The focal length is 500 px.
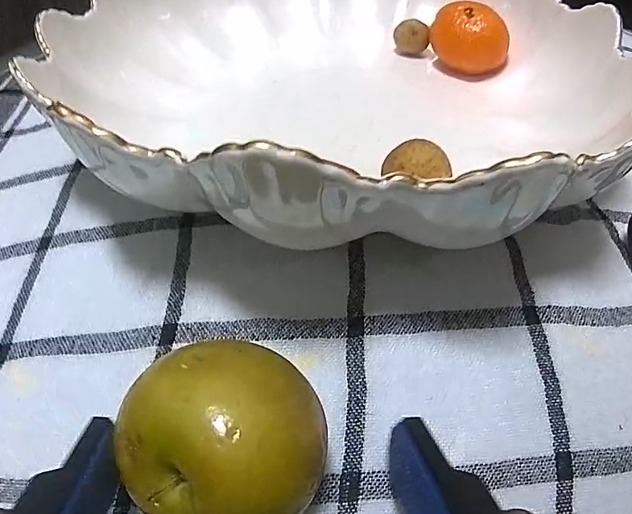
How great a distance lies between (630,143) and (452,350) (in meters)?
0.085

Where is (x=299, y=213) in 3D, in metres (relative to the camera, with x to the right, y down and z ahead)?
(-0.004, -0.011, 0.121)

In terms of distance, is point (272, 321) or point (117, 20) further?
point (117, 20)

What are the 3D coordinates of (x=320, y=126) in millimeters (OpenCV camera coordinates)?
(3, -62, 229)

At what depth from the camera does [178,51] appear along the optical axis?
26.1cm

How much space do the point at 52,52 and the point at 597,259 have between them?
0.248m

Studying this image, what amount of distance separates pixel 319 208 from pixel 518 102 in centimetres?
17.9

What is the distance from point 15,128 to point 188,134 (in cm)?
12.0

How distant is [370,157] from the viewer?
21.0cm

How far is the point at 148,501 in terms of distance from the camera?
90 mm

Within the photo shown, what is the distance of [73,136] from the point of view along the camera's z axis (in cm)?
12.5

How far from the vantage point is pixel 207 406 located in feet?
0.294

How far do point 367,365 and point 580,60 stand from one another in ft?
0.635

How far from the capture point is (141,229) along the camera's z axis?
18.6 centimetres

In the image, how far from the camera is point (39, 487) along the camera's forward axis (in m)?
0.074

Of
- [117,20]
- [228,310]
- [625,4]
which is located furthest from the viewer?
[625,4]

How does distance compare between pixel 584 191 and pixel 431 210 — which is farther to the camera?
pixel 584 191

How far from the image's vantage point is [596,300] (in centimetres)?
16.3

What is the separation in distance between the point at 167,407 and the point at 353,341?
7.5 centimetres

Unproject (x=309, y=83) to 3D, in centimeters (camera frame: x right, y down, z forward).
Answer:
(-0.2, -9.5, 26.1)

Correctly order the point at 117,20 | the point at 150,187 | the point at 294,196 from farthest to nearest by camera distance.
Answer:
the point at 117,20
the point at 150,187
the point at 294,196

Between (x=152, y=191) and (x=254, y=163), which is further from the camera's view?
(x=152, y=191)

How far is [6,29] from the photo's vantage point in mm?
476
